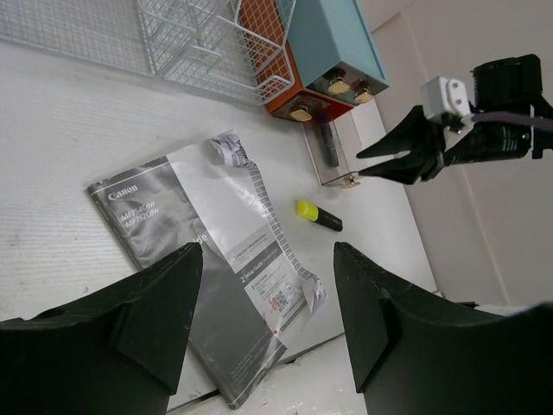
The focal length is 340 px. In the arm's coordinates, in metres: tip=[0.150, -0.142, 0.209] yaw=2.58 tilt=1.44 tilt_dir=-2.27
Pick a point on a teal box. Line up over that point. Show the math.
Teal box: at (333, 47)
Going straight down, the gripper lands at: (100, 317)
Offset right in the picture ≈ 0.172 m
Offset up in the picture ≈ 0.361 m
Picture right, in the arm's axes = (cos(yaw), sin(yaw)) = (cos(2.58), sin(2.58)) = (-0.846, 0.533)
Picture up, in the arm's axes = (-sin(yaw), cos(yaw)) = (-0.533, -0.846)
Move = offset right × picture right + offset up × picture up = 0.172 × (-0.846, 0.533) + 0.361 × (-0.533, -0.846) = (-0.338, -0.214) m
New position = tip + move = (0.150, -0.142) + (-0.338, -0.214) = (-0.188, -0.356) m
Distance to move = √((-0.338)² + (-0.214)²) = 0.400 m
Already lined up (within 0.02 m)? 0.400 ≥ 0.02, so no
